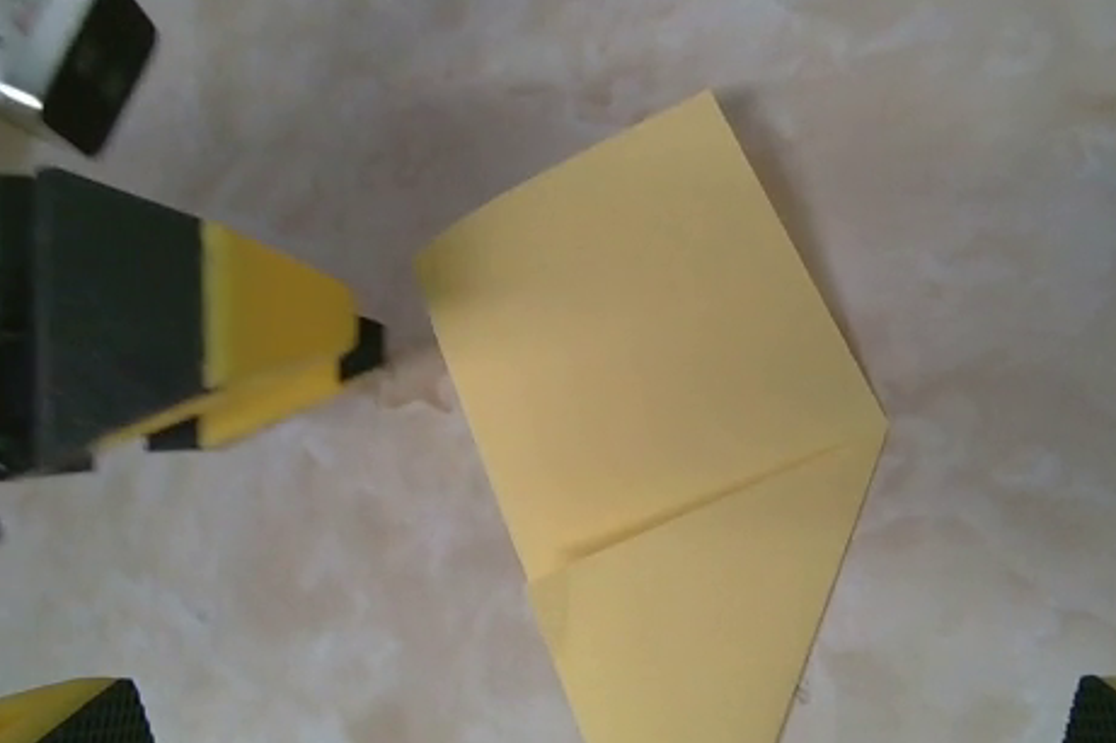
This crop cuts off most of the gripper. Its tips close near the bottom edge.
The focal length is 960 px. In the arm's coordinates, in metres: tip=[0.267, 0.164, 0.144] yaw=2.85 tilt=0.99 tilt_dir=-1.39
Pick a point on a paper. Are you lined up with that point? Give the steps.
Paper: at (679, 422)
Going straight down, the gripper lands at: (978, 734)
Error right in the picture ≈ -0.063 m
Error up in the picture ≈ 0.078 m
Picture right, in the arm's axes = (cos(yaw), sin(yaw)) = (cos(2.85), sin(2.85)) = (-0.958, 0.287)
Picture up, in the arm's axes = (-sin(yaw), cos(yaw)) = (-0.287, -0.958)
Move = error right * picture right + error up * picture up = -0.063 * (-0.958, 0.287) + 0.078 * (-0.287, -0.958) = (0.038, -0.093) m
Target = tip + move = (0.267, 0.164) + (0.038, -0.093) = (0.305, 0.071) m
Length of the move = sqrt(0.038^2 + (-0.093)^2) = 0.100 m
Lined up (within 0.02 m)? 0.100 >= 0.02, so no
